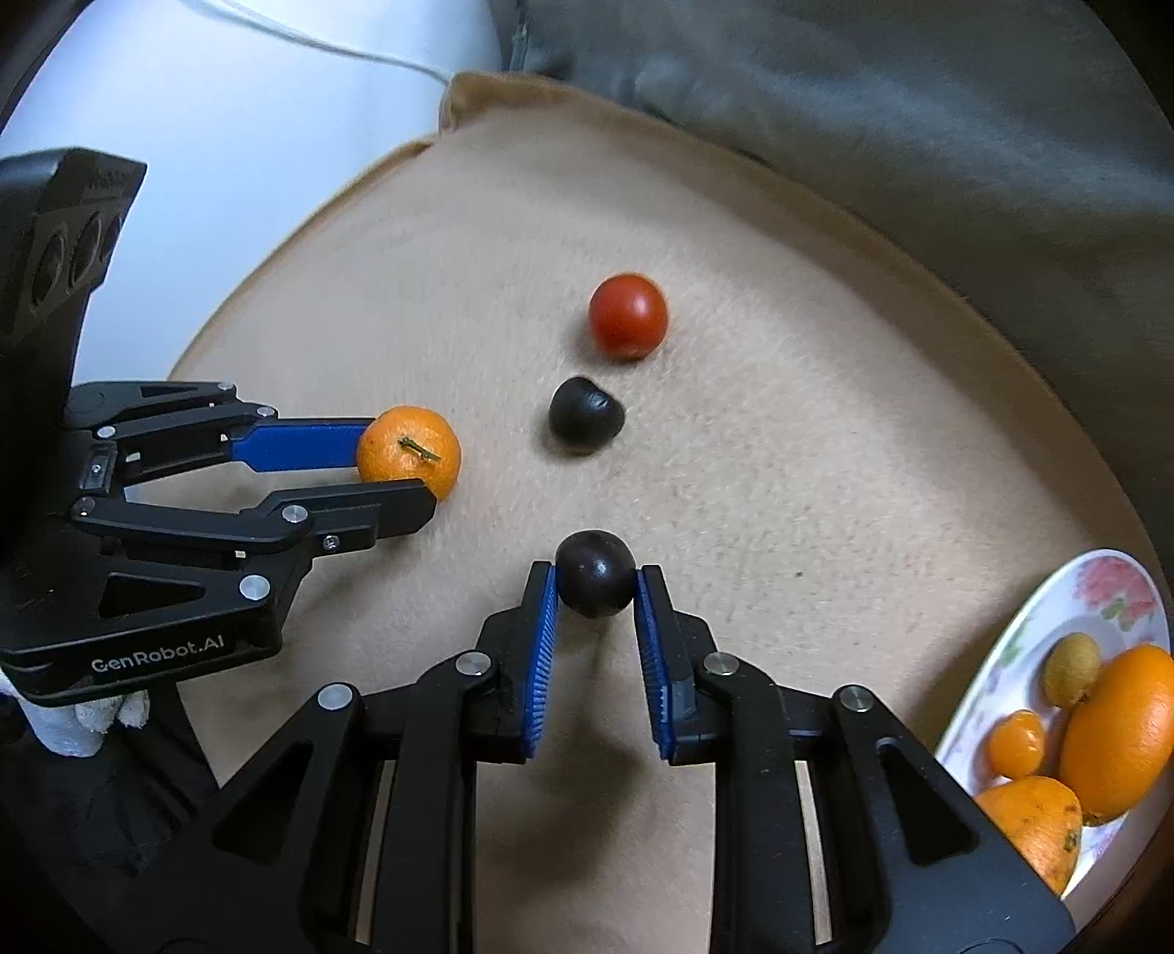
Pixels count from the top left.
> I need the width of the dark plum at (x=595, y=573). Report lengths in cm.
2.2 centimetres
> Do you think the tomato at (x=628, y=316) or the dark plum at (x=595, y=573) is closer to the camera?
The dark plum
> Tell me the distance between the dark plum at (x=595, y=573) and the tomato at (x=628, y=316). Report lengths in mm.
97 millimetres
